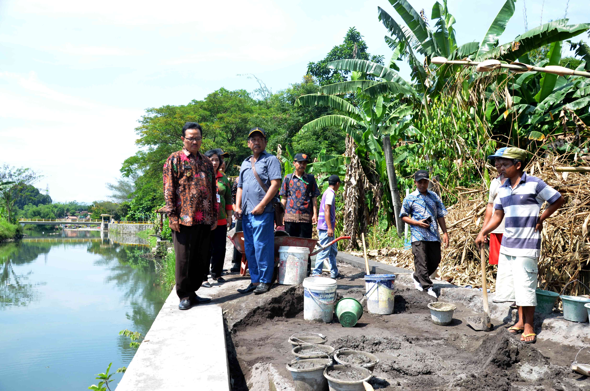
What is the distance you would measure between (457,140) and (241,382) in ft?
20.3

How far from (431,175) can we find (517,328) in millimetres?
4860

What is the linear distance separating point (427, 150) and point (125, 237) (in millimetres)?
46107

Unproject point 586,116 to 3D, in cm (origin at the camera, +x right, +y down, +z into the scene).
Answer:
(638, -173, 850)

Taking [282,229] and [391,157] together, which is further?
[391,157]

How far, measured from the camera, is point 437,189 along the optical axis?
7.77m

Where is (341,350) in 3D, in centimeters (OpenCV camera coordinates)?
(35, 118, 295)

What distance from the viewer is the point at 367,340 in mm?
3578

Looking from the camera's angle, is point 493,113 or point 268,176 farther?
point 493,113

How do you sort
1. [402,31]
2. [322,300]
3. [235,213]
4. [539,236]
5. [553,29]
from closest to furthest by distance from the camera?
1. [539,236]
2. [322,300]
3. [235,213]
4. [553,29]
5. [402,31]

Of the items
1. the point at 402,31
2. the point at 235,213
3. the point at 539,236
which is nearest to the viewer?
the point at 539,236

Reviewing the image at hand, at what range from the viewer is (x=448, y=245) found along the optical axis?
20.2 ft

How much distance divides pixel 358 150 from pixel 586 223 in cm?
746

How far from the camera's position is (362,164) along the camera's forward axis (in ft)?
38.3

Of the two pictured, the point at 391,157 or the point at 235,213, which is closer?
the point at 235,213

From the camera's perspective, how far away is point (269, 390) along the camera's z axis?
109 inches

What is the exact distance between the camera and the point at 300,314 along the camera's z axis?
184 inches

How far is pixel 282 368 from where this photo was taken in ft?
9.75

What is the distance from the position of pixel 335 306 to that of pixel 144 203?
51.9 meters

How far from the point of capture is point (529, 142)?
856 cm

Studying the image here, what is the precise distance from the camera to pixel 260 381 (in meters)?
2.91

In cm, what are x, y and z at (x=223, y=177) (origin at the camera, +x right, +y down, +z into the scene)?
(-111, -28, 598)

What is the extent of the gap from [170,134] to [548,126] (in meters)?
26.2
